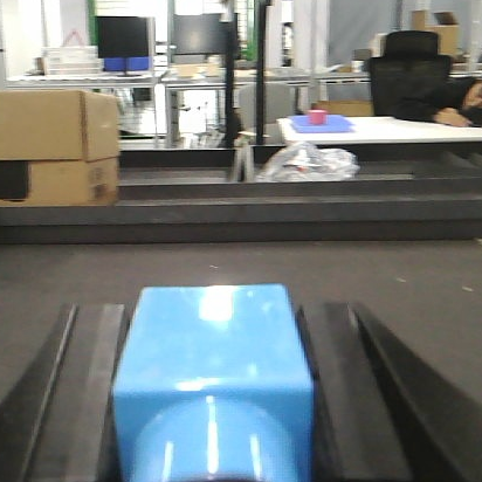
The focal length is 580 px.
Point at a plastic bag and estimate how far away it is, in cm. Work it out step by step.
Pixel: (298, 162)
Opposite edges: (268, 162), (355, 160)
Size in the image = √((355 − 268)² + (162 − 160)²) = 87 px
Physical size ≈ 26.0 cm
Distance from the camera = focal length × physical size ÷ size in the image = 580 × 26.0 ÷ 87 = 173.3 cm
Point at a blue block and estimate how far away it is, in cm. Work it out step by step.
Pixel: (213, 386)
Opposite edges: (114, 386), (312, 386)
Size in the image = 312 − 114 = 198 px
Physical size ≈ 2.8 cm
Distance from the camera = focal length × physical size ÷ size in the image = 580 × 2.8 ÷ 198 = 8.2 cm
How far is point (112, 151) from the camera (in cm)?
121.6
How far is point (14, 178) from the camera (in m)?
1.08
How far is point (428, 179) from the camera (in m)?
1.26
